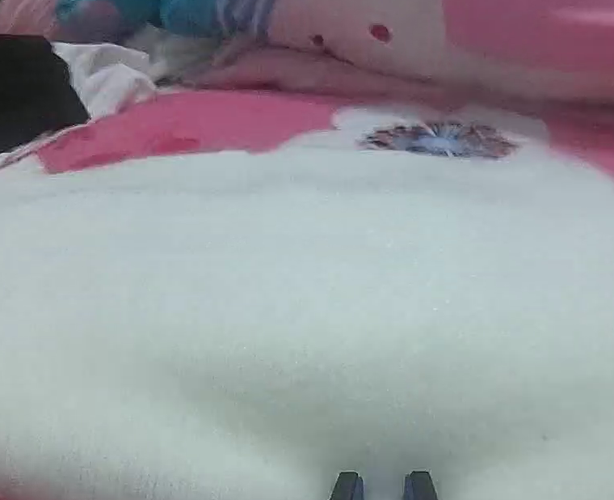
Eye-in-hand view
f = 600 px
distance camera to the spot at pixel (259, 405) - 138mm
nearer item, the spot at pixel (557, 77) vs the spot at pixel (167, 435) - the spot at pixel (167, 435)
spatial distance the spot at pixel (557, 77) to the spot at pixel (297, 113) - 247mm
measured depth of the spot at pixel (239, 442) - 136mm
